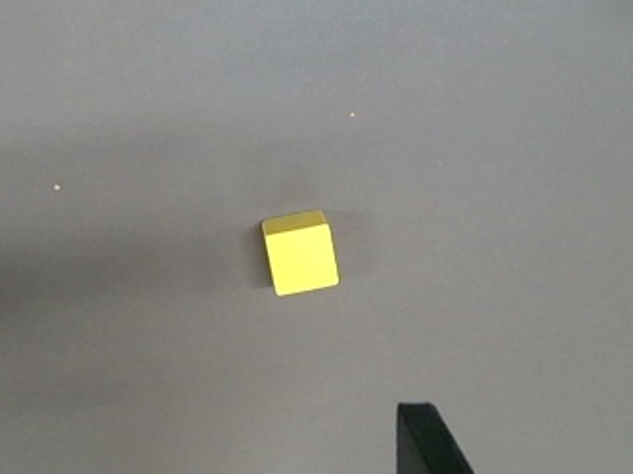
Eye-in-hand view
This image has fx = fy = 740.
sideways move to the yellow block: Right: 0.071 metres.
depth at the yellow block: 0.565 metres.
